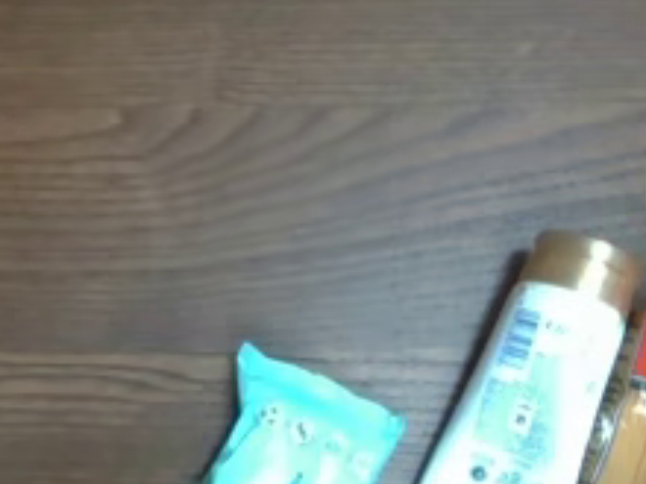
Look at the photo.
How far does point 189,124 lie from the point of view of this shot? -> about 47.0cm
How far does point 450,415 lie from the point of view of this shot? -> about 44.3cm
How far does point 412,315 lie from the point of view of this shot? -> about 45.3cm
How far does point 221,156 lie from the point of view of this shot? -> about 46.7cm
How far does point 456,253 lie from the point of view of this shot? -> about 46.2cm
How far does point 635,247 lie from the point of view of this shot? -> about 46.7cm
